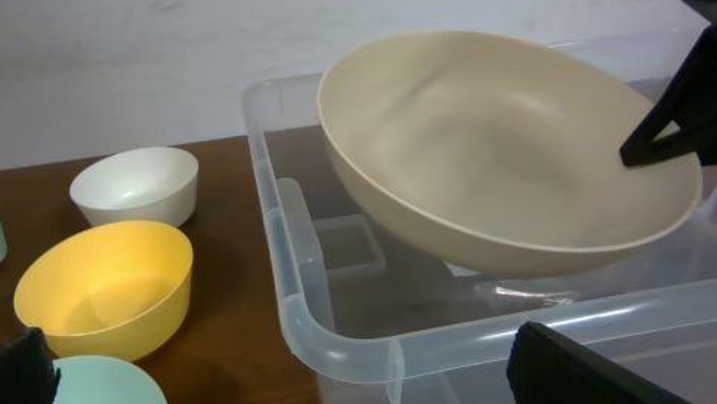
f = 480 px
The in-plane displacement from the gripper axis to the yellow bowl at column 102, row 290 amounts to 6 inches to the left and 7 inches down.
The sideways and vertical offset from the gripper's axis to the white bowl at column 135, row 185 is 6 inches to the left and 6 inches down.
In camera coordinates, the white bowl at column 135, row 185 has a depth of 20 inches.
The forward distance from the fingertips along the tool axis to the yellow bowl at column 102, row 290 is 9 inches.
